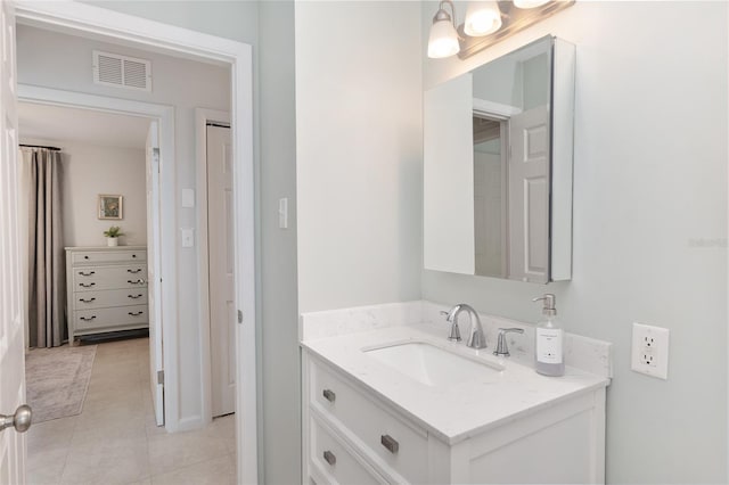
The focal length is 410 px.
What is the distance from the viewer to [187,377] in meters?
2.61

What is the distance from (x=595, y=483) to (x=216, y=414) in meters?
2.39

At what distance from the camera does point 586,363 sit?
1.11 m

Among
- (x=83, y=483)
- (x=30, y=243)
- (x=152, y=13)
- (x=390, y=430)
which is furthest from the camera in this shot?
(x=30, y=243)

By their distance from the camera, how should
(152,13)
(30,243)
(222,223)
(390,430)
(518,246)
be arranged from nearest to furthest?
1. (390,430)
2. (518,246)
3. (152,13)
4. (222,223)
5. (30,243)

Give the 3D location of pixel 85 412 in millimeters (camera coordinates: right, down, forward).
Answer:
(-1901, 1162, 2822)

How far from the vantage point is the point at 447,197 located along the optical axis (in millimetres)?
1502

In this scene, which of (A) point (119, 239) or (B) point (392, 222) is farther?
(A) point (119, 239)

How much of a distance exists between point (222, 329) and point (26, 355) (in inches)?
112

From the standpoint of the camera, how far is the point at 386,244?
1621 millimetres

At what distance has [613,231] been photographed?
1.06 m

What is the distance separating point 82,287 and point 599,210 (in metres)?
5.06

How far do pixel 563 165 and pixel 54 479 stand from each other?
269 cm

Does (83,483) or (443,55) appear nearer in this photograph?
(443,55)

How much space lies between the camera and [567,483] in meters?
1.01

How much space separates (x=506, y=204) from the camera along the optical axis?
4.21ft

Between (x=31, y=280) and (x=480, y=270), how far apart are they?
4.98 m

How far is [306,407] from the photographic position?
1410mm

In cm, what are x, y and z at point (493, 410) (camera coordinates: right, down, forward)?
(28, 36, 89)

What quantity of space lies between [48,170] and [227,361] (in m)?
3.39

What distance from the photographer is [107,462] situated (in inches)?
88.1

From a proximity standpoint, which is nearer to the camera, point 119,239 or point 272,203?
point 272,203

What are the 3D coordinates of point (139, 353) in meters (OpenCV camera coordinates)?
(-2.29, 1.13, 4.22)
